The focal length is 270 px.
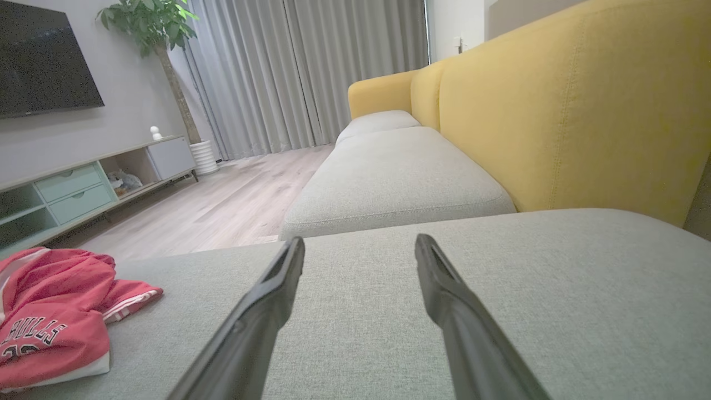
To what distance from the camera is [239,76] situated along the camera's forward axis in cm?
337.3

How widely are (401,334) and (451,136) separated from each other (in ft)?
3.759

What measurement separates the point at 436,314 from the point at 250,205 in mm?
1932

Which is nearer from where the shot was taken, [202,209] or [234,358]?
[234,358]

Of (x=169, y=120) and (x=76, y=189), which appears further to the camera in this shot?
(x=169, y=120)

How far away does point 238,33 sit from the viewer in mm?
3171

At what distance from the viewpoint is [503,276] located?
0.952 ft

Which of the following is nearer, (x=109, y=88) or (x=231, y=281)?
(x=231, y=281)

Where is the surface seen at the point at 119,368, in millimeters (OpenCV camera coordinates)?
(-235, 145, 261)

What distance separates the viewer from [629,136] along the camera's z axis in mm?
449

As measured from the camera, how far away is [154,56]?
2.832 m

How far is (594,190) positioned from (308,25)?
3.548 meters

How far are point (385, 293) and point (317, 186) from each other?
537 millimetres

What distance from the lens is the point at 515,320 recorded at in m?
0.238

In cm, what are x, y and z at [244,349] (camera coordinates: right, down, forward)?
(-2.6, 3.0, 6.4)

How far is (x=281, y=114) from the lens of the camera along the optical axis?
353.1 cm

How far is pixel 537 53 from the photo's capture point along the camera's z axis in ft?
1.672

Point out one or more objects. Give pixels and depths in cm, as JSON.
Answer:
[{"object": "TV cabinet", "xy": [83, 183], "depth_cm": 176.2}]
